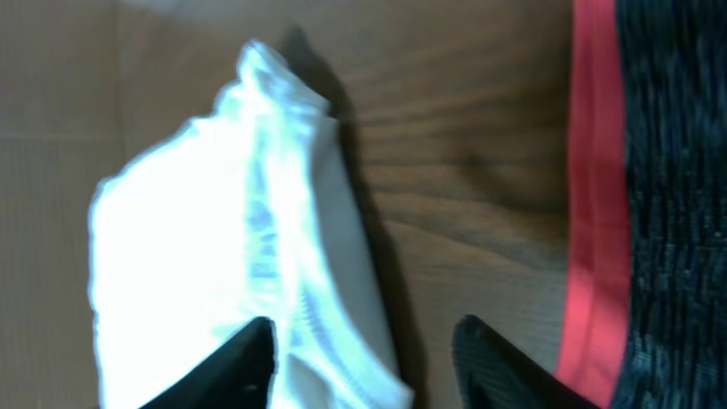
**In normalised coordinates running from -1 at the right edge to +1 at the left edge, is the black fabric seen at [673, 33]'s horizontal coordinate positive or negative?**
negative

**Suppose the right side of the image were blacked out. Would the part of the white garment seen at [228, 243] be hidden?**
no

